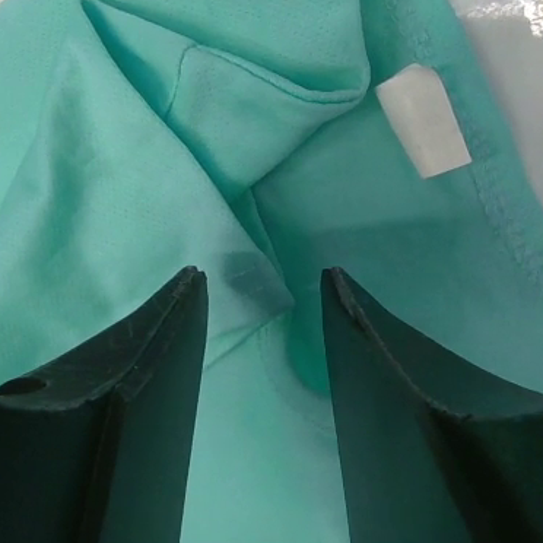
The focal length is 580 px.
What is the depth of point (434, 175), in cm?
14.9
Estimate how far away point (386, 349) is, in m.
0.090
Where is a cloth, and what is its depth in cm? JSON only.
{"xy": [162, 108], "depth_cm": 15.1}
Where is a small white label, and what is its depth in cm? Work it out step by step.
Pixel: (412, 97)
Endpoints: (402, 70), (443, 172)
Span in pixels = sqrt((443 - 402)^2 + (172 - 70)^2) = 110 px
Physical span: about 2.6 cm
Depth = focal length * physical span / span in pixels = 580 * 2.6 / 110 = 13.7 cm
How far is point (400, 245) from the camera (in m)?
0.156
